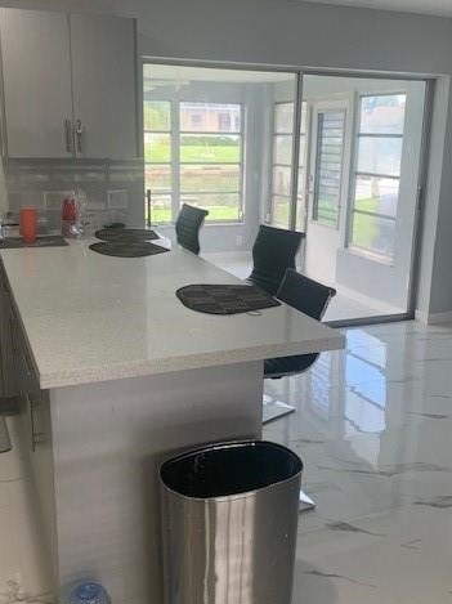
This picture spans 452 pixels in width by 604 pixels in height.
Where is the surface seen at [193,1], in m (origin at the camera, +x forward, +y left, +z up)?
(3.87, 0.21, 1.96)

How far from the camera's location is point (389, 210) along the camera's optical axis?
211 inches

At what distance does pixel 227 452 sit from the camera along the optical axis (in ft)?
6.12

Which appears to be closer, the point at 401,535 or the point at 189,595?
the point at 189,595

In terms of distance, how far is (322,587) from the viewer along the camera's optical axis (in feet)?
7.16

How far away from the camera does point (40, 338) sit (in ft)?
5.78

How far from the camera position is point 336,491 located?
2.76 metres

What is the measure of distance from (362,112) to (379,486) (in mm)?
3460

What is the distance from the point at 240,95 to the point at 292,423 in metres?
2.52

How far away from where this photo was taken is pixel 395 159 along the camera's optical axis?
17.1 feet

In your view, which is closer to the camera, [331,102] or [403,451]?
[403,451]

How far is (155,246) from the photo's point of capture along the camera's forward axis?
3.30 metres

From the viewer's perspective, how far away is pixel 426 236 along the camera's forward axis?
5182mm

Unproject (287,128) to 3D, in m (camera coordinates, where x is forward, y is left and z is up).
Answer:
(4.66, -0.48, 1.36)

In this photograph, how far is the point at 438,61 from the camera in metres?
4.72

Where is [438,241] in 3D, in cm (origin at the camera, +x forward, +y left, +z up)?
(513, -181, 52)

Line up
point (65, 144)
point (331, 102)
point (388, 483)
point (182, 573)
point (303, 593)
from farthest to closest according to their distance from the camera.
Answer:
point (331, 102), point (65, 144), point (388, 483), point (303, 593), point (182, 573)

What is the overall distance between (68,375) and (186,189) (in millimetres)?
3173

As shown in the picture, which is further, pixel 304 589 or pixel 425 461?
pixel 425 461

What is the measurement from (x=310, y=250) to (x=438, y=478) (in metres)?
3.04

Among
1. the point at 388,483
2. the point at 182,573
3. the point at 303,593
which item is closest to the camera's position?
the point at 182,573

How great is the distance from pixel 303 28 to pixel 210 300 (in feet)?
9.39

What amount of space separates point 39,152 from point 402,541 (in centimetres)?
274
